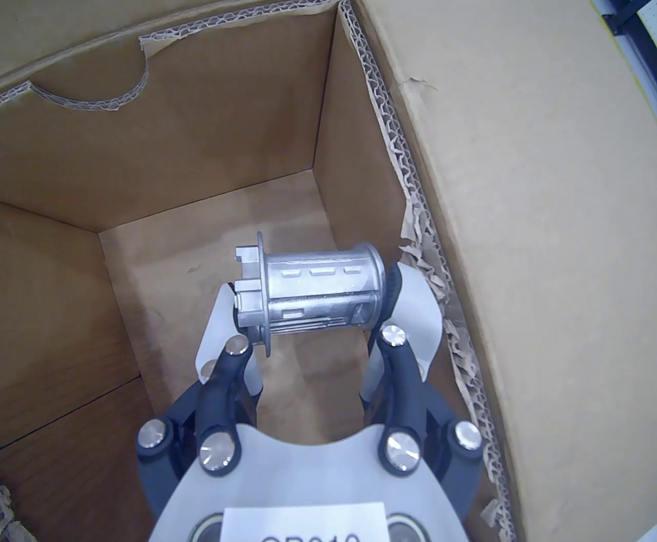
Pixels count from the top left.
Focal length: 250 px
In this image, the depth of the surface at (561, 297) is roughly 0.095 m.
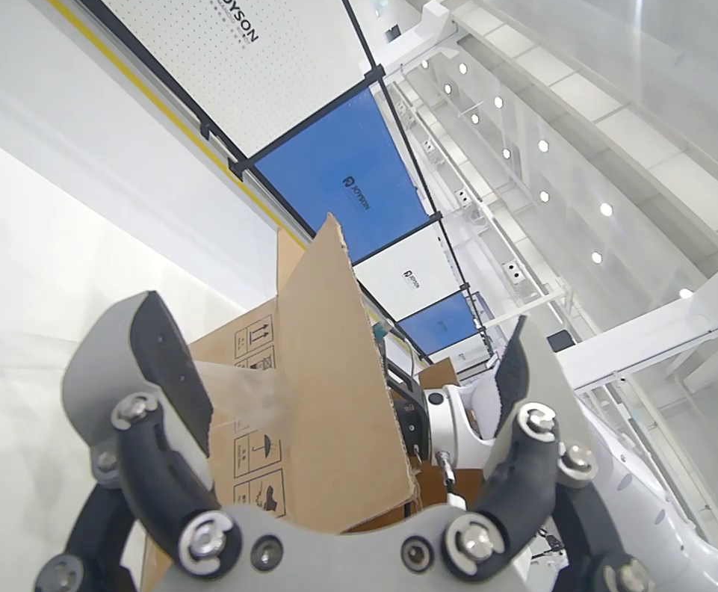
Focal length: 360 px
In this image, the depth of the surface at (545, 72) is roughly 7.521 m.
